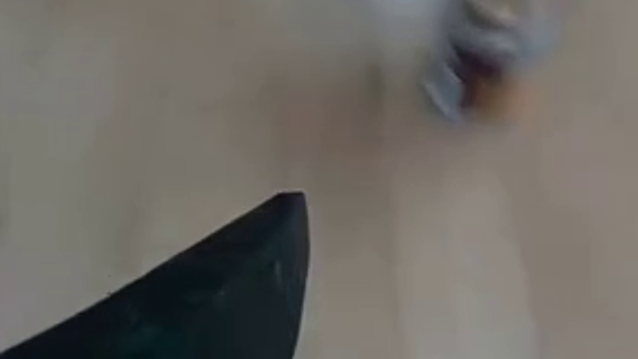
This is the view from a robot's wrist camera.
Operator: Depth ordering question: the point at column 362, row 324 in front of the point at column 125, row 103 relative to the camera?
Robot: yes
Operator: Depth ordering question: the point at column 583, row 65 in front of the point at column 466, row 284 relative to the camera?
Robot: no
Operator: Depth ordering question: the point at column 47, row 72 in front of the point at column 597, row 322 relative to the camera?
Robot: no
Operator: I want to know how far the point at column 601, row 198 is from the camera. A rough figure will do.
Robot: Depth: 11 in.
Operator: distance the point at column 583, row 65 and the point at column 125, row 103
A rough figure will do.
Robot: It's about 8 in.
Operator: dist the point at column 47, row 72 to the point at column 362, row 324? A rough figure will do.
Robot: roughly 6 in
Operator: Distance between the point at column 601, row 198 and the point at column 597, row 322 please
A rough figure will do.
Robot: 2 in or so.
